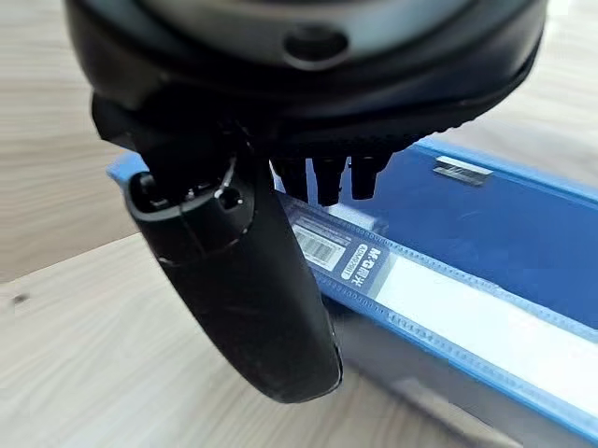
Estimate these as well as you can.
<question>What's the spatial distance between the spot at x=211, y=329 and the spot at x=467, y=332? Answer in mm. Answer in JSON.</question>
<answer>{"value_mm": 94}</answer>
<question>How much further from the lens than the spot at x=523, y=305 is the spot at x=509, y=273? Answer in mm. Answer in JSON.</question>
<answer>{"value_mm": 110}</answer>
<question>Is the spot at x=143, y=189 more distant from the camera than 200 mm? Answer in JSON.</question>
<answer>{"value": false}</answer>
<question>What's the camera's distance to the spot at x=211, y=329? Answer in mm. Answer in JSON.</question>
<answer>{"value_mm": 76}</answer>
